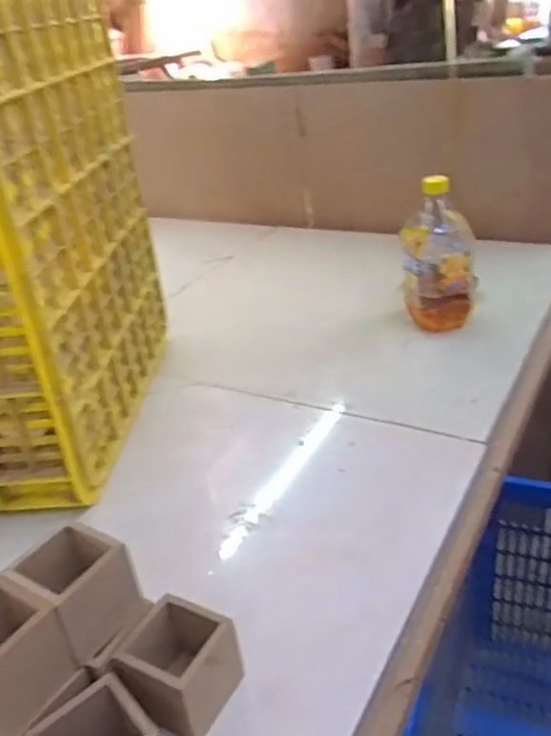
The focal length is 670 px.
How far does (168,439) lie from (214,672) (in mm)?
338

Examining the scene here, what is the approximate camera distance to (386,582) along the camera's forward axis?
55.2 cm

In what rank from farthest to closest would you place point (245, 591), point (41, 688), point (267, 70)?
1. point (267, 70)
2. point (245, 591)
3. point (41, 688)

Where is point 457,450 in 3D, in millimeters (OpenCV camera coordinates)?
(187, 84, 681)

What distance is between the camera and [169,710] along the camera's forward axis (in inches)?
17.97

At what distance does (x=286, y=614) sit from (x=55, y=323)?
12.88 inches

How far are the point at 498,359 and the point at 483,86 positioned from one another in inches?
20.94

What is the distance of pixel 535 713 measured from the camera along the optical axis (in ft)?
3.803

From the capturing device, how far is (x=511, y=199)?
115.6 cm

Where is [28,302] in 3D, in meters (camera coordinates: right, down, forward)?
(-0.205, -0.054, 0.553)

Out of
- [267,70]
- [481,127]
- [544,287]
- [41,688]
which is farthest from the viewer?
[267,70]

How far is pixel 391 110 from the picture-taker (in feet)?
3.962

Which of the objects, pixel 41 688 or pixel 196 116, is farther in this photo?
pixel 196 116

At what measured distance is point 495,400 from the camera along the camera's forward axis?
76.0 cm

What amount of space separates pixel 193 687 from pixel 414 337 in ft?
1.890

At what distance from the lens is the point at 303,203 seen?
1.393 m

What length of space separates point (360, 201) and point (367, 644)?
98.2 centimetres

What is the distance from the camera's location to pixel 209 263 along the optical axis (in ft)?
3.999

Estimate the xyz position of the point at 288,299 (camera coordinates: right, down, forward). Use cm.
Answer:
(2.2, -11.5, 111.4)

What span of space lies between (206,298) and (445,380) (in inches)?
19.32

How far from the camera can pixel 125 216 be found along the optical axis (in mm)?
820

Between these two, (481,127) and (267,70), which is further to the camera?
(267,70)
